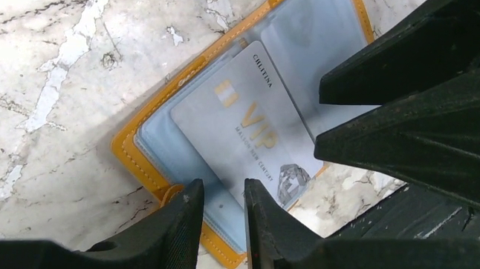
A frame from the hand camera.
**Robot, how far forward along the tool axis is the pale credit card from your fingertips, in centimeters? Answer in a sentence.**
Projected onto the approach axis, the distance from the fingertips to the pale credit card comes to 2.6 centimetres.

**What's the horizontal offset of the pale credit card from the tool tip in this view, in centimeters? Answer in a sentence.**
Lining my fingers up with the pale credit card takes a sideways move of 0.7 centimetres right.

